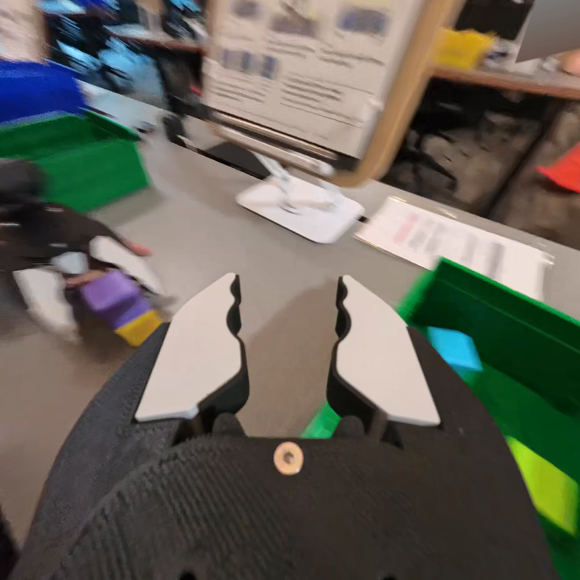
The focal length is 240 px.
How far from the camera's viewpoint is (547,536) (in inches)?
7.77

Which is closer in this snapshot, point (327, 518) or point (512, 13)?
point (327, 518)

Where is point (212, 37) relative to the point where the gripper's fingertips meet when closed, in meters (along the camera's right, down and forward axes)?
(-0.116, -0.372, 0.220)

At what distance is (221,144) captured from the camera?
2.294 ft

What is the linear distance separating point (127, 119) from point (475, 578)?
3.681ft

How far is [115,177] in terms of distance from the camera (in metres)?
0.479

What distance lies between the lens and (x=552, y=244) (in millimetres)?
460

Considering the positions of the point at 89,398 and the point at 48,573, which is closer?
the point at 48,573

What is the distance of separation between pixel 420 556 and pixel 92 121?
31.99 inches

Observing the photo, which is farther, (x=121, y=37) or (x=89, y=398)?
(x=121, y=37)

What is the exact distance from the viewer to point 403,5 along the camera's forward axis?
0.243 metres

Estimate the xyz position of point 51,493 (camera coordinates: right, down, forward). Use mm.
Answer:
(-47, 40, 48)

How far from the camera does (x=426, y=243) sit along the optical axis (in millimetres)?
451

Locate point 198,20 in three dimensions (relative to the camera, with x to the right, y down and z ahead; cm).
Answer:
(-75.5, -223.3, 201.8)

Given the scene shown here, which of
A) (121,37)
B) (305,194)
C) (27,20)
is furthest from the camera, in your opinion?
(121,37)

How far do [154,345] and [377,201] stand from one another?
55.8 centimetres

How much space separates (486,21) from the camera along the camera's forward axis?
4.531ft

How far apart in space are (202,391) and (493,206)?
7.055ft

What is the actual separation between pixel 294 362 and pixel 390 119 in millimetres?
304

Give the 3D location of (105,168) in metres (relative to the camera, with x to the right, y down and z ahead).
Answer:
(-0.346, -0.228, 0.458)

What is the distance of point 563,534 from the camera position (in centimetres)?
18.3

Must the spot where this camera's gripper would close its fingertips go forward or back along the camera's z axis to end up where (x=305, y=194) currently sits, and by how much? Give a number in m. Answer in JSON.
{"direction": "forward", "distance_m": 0.377}

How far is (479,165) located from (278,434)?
3.073 metres

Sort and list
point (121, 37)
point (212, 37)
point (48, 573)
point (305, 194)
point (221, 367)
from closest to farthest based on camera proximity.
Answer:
point (48, 573)
point (221, 367)
point (212, 37)
point (305, 194)
point (121, 37)

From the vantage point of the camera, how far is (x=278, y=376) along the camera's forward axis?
287mm

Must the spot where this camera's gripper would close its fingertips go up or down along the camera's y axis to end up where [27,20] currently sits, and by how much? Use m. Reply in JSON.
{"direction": "up", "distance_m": 0.846}

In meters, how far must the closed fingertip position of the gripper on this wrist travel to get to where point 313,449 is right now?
0.103
